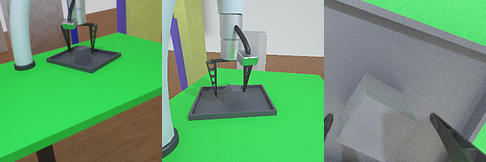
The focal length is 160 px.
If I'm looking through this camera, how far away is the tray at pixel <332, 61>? 15.1 cm.
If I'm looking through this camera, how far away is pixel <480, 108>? 21.0 cm.
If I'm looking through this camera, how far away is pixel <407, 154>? 22.3 cm.
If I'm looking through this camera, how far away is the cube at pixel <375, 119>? 13.1 cm.
